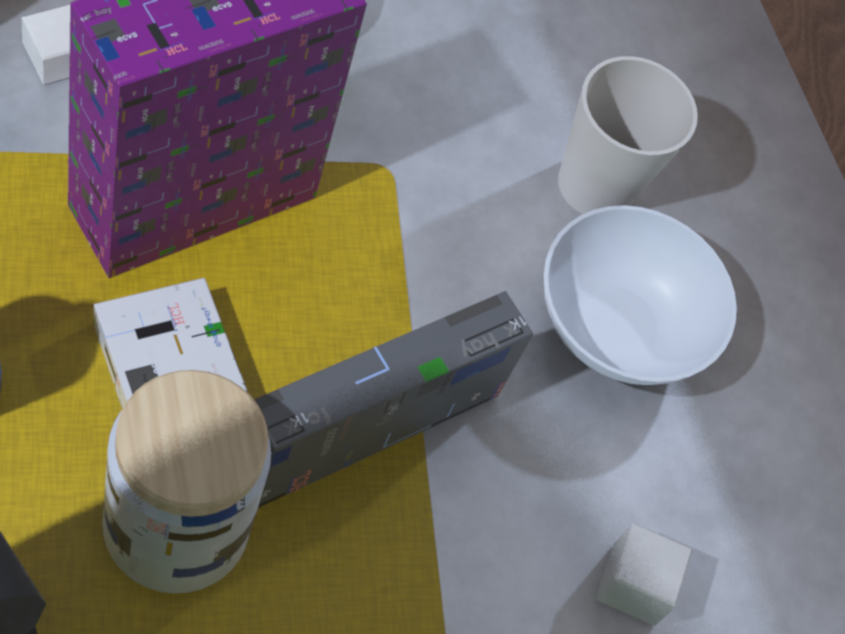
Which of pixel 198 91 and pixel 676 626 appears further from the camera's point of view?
pixel 676 626

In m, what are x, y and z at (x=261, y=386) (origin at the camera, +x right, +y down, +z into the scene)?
(-0.104, 0.045, 0.998)

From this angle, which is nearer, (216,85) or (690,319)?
(216,85)

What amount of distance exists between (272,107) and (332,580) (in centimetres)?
29.2

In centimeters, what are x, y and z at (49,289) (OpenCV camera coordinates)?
(-24.2, -1.8, 100.0)

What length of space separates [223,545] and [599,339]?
328 millimetres

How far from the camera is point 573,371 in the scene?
3.454ft

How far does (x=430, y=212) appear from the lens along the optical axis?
109.1cm

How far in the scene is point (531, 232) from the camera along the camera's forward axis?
110.1cm

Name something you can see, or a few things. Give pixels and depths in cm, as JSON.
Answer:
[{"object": "block", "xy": [644, 574], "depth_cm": 94.5}, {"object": "jar", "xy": [184, 480], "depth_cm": 81.2}]

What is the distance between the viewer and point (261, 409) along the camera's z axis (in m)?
0.889

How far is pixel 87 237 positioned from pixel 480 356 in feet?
0.918

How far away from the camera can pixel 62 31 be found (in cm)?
106.3

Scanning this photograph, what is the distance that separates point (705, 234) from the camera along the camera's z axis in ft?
3.714

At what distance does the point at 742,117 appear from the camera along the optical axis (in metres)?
1.193

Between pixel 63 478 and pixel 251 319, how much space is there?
0.164 m

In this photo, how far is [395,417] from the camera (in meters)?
0.947

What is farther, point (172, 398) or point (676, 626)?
point (676, 626)
